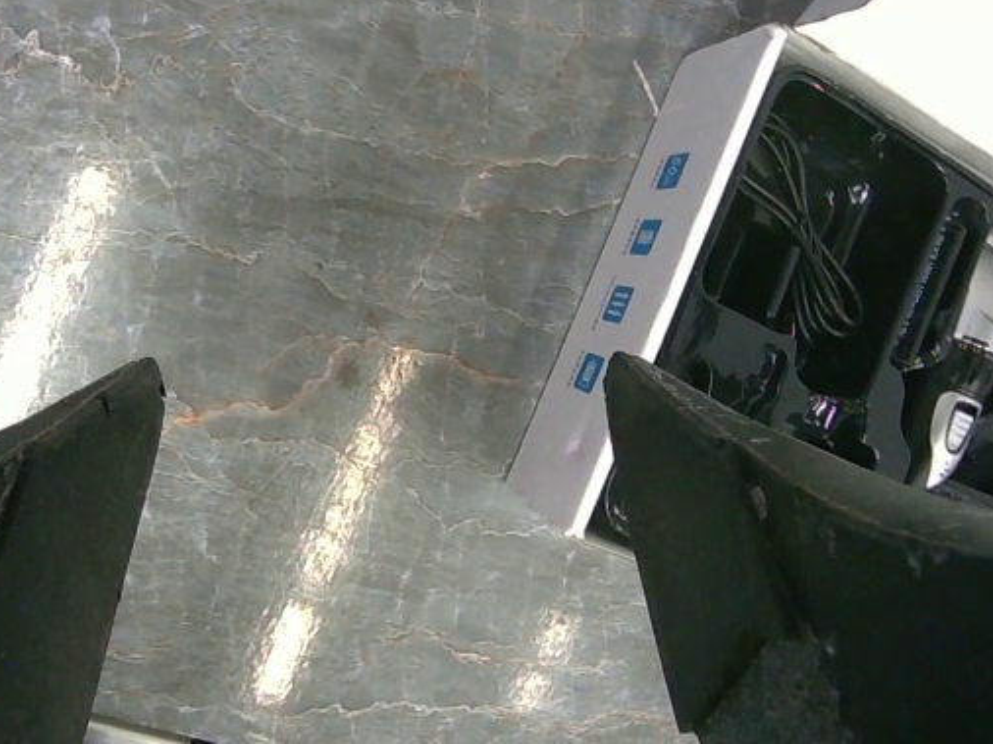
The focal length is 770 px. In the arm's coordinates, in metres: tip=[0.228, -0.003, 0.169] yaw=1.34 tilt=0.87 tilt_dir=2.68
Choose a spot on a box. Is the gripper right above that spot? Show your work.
Box: at (901, 36)
Spot straight below the gripper: (283, 308)
Gap right in the picture: about 0.219 m
Gap up in the picture: about 0.101 m
Picture right, in the arm's axes = (cos(yaw), sin(yaw)) = (cos(1.34), sin(1.34)) = (0.229, 0.973)
Picture up, in the arm's axes = (-sin(yaw), cos(yaw)) = (-0.973, 0.229)
Move = gap right * picture right + gap up * picture up = 0.219 * (0.229, 0.973) + 0.101 * (-0.973, 0.229) = (-0.048, 0.236) m
Target = tip + move = (0.228, -0.003) + (-0.048, 0.236) = (0.180, 0.233) m
Distance to move = sqrt((-0.048)^2 + 0.236^2) = 0.241 m
Lined up (within 0.02 m)? 0.241 >= 0.02, so no
